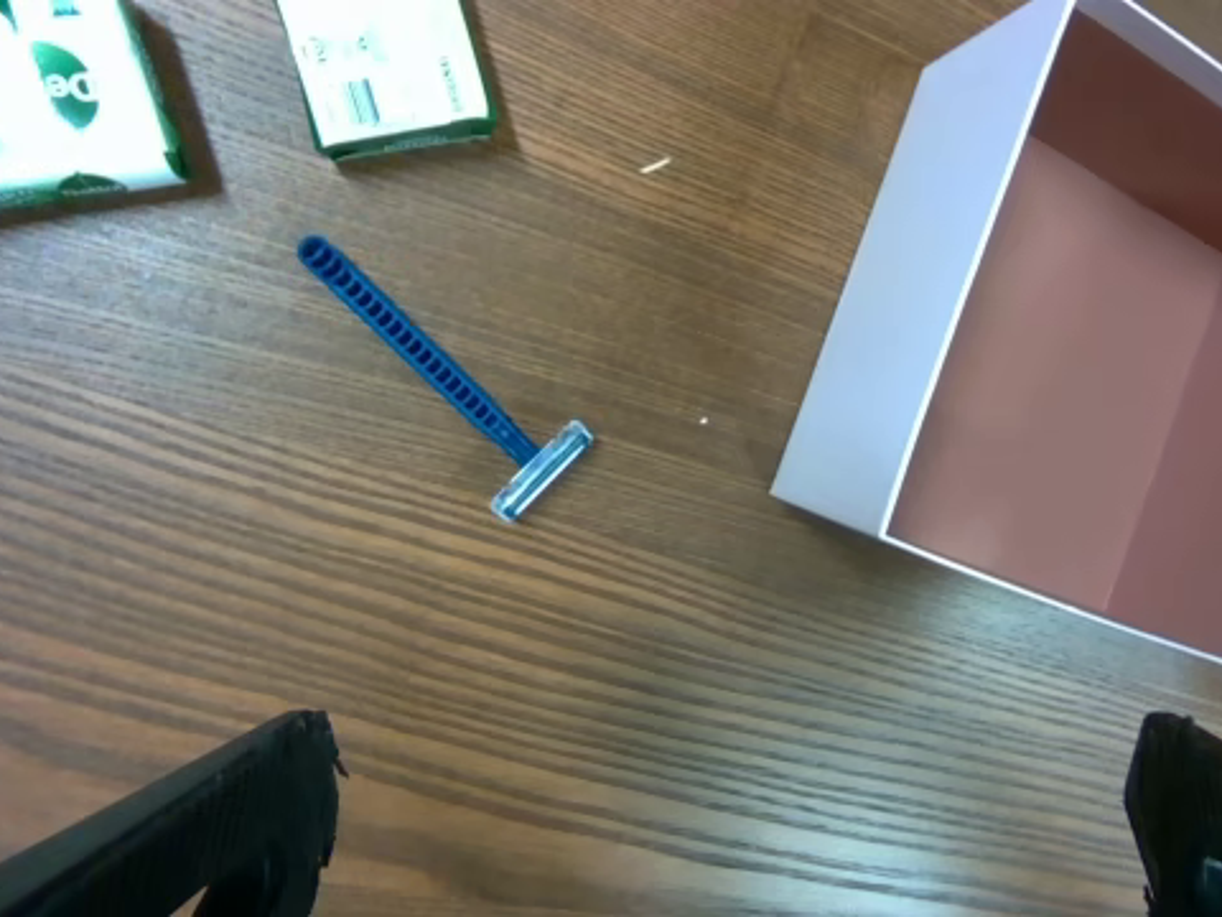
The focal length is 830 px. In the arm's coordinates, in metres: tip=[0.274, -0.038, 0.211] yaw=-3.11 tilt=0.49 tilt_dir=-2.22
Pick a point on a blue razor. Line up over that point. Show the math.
Blue razor: at (540, 462)
Spot straight below the gripper: (544, 501)
Offset right in the picture ≈ -0.002 m
Offset up in the picture ≈ 0.016 m
Picture right, in the arm's axes = (cos(yaw), sin(yaw)) = (cos(-3.11), sin(-3.11)) = (-1.000, -0.032)
Picture up, in the arm's axes = (-sin(yaw), cos(yaw)) = (0.032, -1.000)
Move = offset right · picture right + offset up · picture up = -0.002 · (-1.000, -0.032) + 0.016 · (0.032, -1.000) = (0.003, -0.016) m
New position = tip + move = (0.274, -0.038) + (0.003, -0.016) = (0.277, -0.054) m
Distance to move = √(0.003² + (-0.016)²) = 0.016 m
Already lined up (within 0.02 m)? 0.016 < 0.02, so yes
